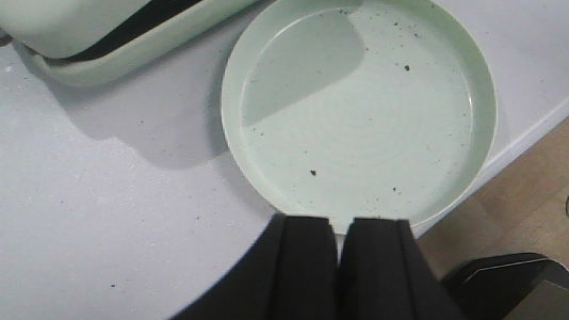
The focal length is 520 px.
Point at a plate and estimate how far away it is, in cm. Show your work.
Position in the image: (360, 107)
Opposite edges: (223, 118), (493, 92)
Apparent size = √((493 - 223)² + (118 - 92)²) = 271 px
Physical size ≈ 18.3 cm
Depth = focal length × physical size / apparent size = 520 × 18.3 / 271 = 35.1 cm
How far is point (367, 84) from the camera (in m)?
0.368
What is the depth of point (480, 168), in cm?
33.7
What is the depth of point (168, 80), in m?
0.367
